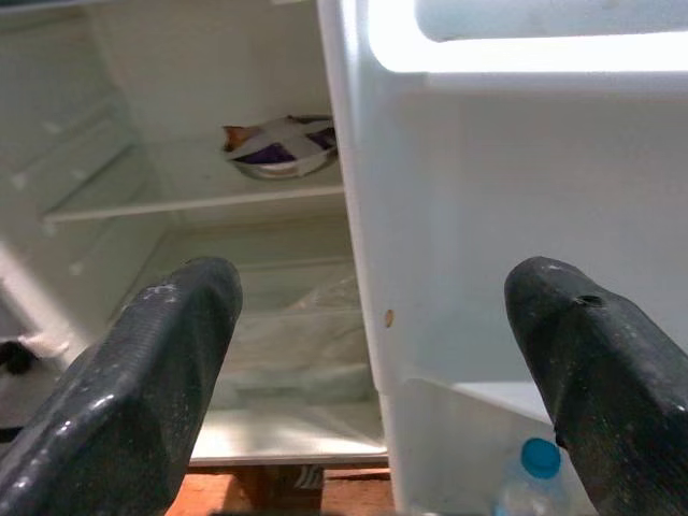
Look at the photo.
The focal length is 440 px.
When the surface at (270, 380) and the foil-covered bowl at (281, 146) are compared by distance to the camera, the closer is the foil-covered bowl at (281, 146).
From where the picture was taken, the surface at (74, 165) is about 57 cm away.
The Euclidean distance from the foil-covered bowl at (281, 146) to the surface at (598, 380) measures 48 cm.
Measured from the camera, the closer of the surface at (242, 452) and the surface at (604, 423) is the surface at (604, 423).
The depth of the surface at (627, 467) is 6 cm.
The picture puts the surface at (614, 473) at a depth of 7 cm.
